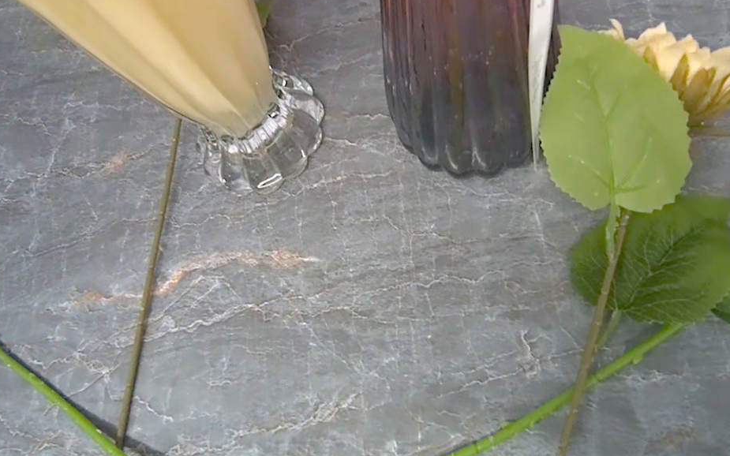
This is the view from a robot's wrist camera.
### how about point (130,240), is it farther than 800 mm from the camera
No

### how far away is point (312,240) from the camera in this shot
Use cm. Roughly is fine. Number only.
33

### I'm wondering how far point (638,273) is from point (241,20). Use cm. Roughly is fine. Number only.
23

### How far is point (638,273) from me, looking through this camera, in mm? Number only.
266

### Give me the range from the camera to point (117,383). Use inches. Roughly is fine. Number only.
13

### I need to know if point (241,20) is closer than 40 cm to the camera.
Yes

